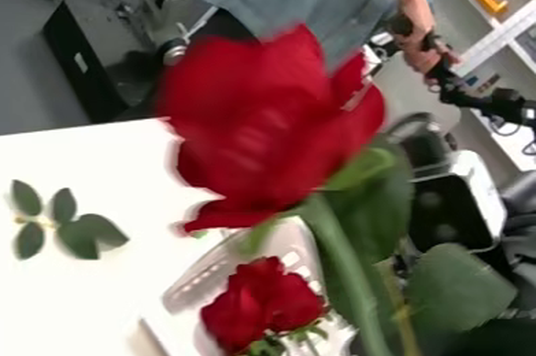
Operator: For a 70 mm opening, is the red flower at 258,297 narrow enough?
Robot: no
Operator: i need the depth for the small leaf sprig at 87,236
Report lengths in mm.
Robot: 603 mm
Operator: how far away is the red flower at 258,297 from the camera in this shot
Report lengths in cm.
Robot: 63.1 cm
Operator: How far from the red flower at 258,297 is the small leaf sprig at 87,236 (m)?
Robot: 0.211 m
